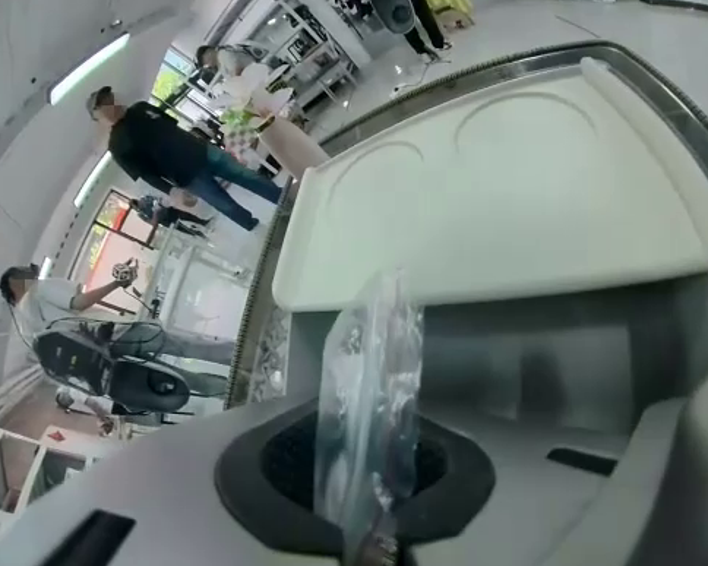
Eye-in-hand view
distance camera the spot at [432, 224]
A rough figure will do. about 120 millimetres
What's the depth of the spot at [410, 205] in this frame? A rough figure will do. about 134 millimetres
In terms of depth, which comes first from the camera: the spot at [306, 288] or the spot at [338, 173]? the spot at [306, 288]
More than 900 millimetres between the camera and the spot at [190, 249]? Reply YES or NO. YES
